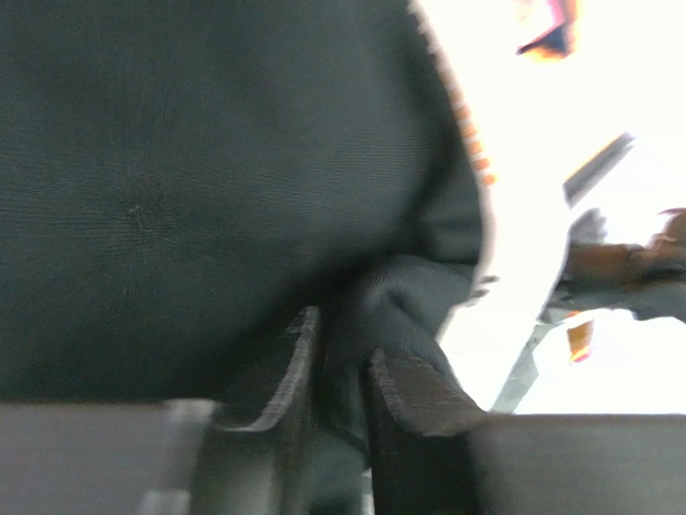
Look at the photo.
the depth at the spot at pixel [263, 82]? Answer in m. 0.134
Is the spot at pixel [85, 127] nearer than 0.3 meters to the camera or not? Yes.
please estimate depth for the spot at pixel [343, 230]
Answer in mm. 155
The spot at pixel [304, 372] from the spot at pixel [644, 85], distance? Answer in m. 0.697
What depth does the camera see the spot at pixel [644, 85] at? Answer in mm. 610
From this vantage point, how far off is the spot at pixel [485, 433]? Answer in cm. 4.0
